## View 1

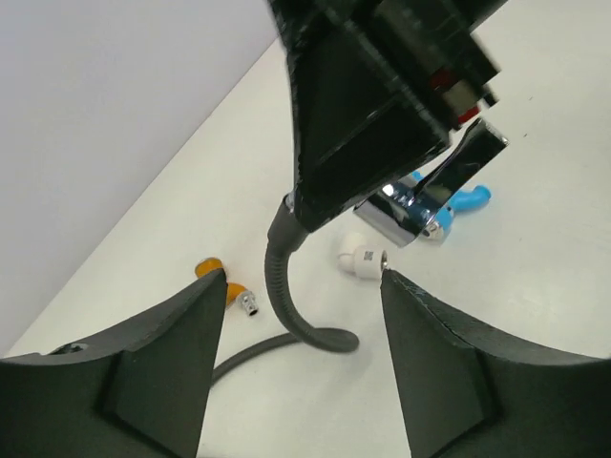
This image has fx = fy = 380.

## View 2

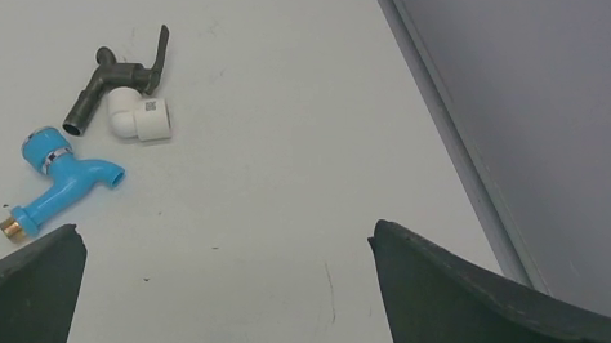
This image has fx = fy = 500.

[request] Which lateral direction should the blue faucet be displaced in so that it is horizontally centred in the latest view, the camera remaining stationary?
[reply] Right
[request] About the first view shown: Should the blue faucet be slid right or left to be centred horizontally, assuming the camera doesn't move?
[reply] Left
